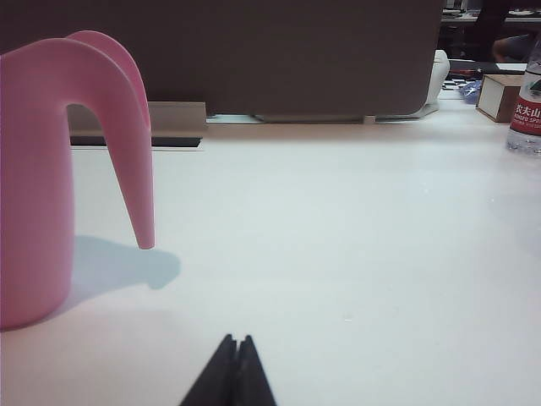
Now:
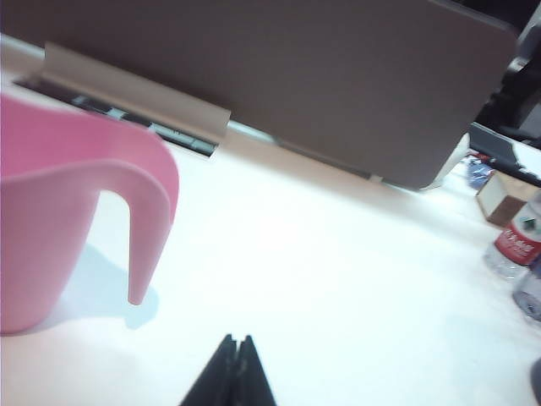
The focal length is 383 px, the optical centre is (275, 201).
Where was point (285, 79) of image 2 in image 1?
[244, 50]
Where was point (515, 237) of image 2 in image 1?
[527, 109]
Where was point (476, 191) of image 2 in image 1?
[475, 104]
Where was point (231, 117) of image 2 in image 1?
[207, 111]
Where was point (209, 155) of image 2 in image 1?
[195, 146]
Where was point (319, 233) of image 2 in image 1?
[328, 172]
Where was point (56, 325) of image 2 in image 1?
[73, 305]
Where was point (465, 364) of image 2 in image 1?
[528, 230]
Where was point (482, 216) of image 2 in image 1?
[490, 120]
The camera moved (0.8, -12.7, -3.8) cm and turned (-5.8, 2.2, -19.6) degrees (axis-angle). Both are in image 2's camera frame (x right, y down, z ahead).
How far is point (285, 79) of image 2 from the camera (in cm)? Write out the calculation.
In image 1: (244, 50)
Lens distortion: small
With the camera's turn undone = (244, 50) rotated by (5.8, -2.2, 19.6) degrees = (290, -1)
Shift in y = -1 - 79 = -80 px
Pixels from centre = -1 - 201 = -202 px
Depth = (focal length · move down - pixels from centre · move ahead) / shift = (383 · (-12.7) - (-202) · (-3.8)) / (-80) = (-4864.1 - 767.6) / (-80) = -5631.7 / (-80) = 70.4 cm
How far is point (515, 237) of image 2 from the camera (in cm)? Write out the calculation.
In image 1: (527, 109)
Lens distortion: small
With the camera's turn undone = (527, 109) rotated by (5.8, -2.2, 19.6) degrees = (533, 159)
Shift in y = 159 - 237 = -78 px
Pixels from centre = 159 - 201 = -42 px
Depth = (focal length · move down - pixels from centre · move ahead) / shift = (383 · (-12.7) - (-42) · (-3.8)) / (-78) = (-4864.1 - 159.6) / (-78) = -5023.7 / (-78) = 64.4 cm
